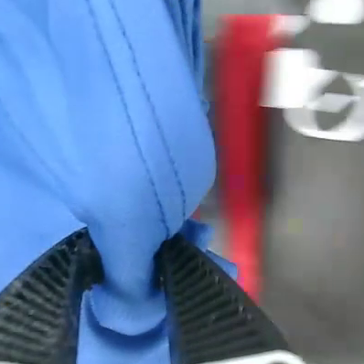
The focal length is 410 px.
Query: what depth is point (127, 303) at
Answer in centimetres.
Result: ~12.7 centimetres.
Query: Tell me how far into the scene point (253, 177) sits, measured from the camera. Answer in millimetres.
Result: ~191 millimetres.
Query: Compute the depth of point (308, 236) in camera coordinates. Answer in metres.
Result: ~0.174 metres.
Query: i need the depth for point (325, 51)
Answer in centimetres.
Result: ~15.4 centimetres.
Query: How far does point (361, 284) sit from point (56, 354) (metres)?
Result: ~0.139 metres.
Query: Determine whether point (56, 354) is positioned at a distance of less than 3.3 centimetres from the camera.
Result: No.
